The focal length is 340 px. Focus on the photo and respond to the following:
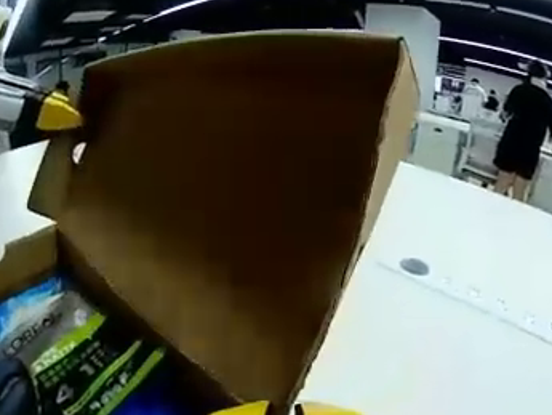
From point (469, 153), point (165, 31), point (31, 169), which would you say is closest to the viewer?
point (31, 169)

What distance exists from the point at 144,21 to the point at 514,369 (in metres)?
7.266

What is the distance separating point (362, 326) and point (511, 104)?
260.6 centimetres

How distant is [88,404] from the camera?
0.143 meters

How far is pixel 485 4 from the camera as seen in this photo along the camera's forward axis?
3608 millimetres

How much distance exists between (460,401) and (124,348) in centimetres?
26.3

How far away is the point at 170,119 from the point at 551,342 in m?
0.441

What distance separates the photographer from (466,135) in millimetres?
2619

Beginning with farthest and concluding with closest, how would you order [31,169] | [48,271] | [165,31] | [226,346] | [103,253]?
[165,31] → [31,169] → [48,271] → [103,253] → [226,346]

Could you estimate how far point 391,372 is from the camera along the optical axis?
0.251 m

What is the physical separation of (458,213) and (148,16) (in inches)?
265.40

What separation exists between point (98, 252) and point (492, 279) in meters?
0.469

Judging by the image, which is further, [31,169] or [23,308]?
[31,169]

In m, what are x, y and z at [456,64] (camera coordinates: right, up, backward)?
(3.284, 2.768, -5.235)

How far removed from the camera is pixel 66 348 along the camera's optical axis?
0.189 m

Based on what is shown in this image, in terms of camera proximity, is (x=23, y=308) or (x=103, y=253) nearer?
(x=103, y=253)

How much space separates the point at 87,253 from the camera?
9.44 inches

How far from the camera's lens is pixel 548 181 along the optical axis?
2.095 m

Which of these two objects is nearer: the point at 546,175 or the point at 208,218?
the point at 208,218

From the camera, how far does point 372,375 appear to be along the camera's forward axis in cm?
24.9

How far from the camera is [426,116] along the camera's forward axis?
9.798 ft

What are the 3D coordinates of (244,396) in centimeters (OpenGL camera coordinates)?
(-1.5, -8.6, -13.7)

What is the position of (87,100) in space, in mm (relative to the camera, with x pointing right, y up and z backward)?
(-179, 109, -277)
